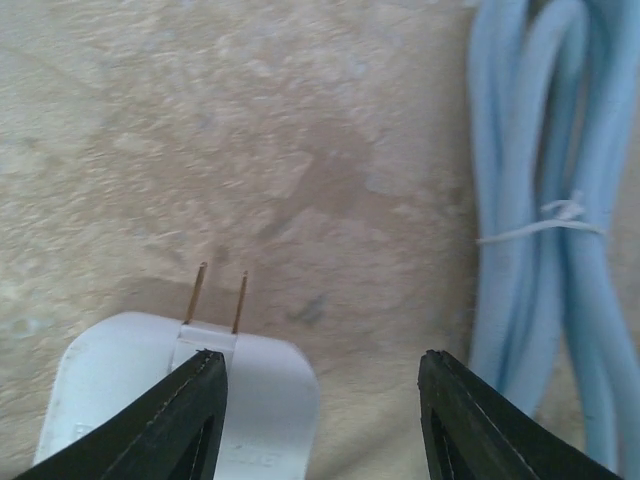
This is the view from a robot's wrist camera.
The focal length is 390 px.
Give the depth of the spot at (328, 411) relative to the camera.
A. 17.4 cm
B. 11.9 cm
B
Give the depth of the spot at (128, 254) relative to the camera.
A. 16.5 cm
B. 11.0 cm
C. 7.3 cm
B
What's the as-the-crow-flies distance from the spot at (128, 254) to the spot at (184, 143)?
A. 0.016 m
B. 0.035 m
B
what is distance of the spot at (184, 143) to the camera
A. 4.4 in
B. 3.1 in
A
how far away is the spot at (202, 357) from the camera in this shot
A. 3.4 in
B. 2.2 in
A
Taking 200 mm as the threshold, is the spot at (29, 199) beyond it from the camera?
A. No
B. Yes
A
